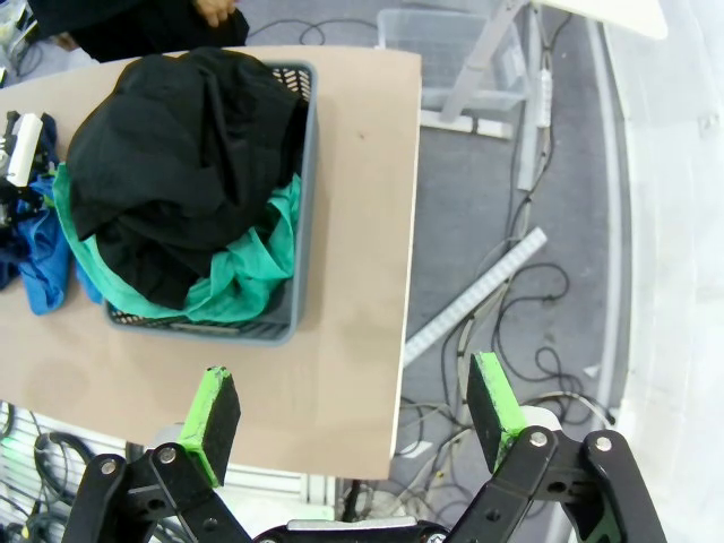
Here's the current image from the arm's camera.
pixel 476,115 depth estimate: 57.0 in
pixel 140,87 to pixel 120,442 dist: 25.5 in
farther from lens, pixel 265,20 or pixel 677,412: Pixel 265,20
